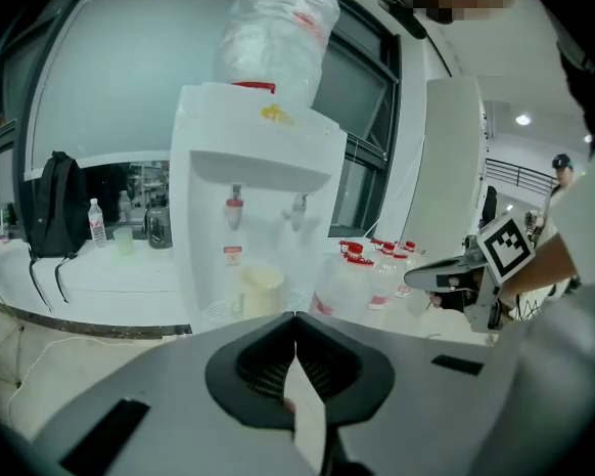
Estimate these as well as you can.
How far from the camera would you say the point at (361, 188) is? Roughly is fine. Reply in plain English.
1380 mm from the camera.
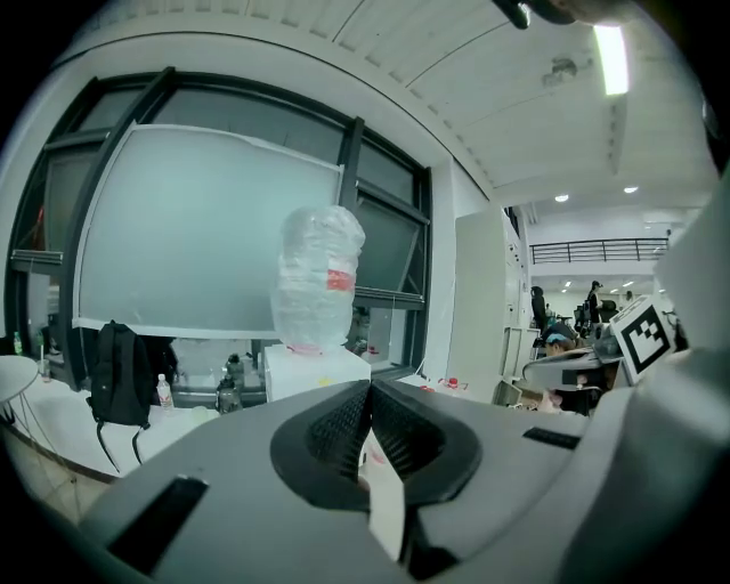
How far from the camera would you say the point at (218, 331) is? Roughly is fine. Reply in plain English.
753 mm from the camera.
